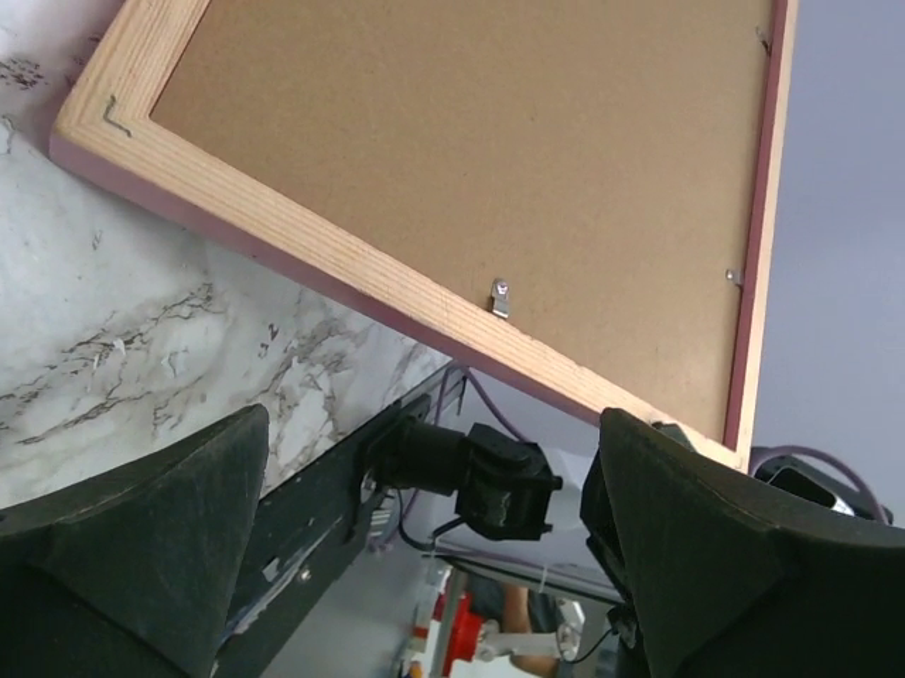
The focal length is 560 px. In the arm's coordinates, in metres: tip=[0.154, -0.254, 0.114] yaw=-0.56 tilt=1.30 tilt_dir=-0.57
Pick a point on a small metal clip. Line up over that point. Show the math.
Small metal clip: at (501, 288)
Where the gripper would land: (100, 337)
Error right in the image ≈ 0.075 m
Error up in the image ≈ -0.022 m, after correcting for the viewing angle (in raw pixels, the point is above the landing spot)
Image right, in the arm's axes = (cos(yaw), sin(yaw)) = (cos(-0.56), sin(-0.56)) = (0.847, -0.531)
Image up, in the arm's axes = (-sin(yaw), cos(yaw)) = (0.531, 0.847)
Move = error right · image right + error up · image up = 0.075 · (0.847, -0.531) + (-0.022) · (0.531, 0.847) = (0.052, -0.058) m
Target = tip + move = (0.154, -0.254) + (0.052, -0.058) = (0.206, -0.312) m
Length of the move = √(0.052² + (-0.058)²) = 0.078 m
Already lined up (within 0.02 m)? 0.078 ≥ 0.02, so no
